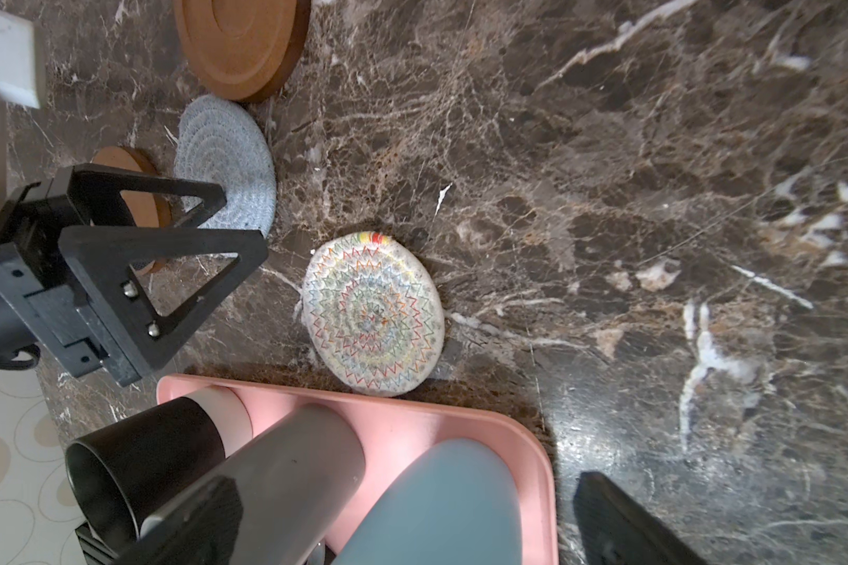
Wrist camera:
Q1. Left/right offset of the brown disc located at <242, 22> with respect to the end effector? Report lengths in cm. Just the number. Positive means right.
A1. -10.1

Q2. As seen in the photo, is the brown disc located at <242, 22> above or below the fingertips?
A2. Above

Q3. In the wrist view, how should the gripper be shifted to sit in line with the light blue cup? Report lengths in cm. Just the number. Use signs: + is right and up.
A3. 1.2, -6.0

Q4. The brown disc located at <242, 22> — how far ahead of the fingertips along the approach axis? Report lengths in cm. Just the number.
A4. 20.9

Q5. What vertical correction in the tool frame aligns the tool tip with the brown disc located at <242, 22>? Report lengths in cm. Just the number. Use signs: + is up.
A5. 13.0

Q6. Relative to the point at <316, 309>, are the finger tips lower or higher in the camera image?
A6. Lower

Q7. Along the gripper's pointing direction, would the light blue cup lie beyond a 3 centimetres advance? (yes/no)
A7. No

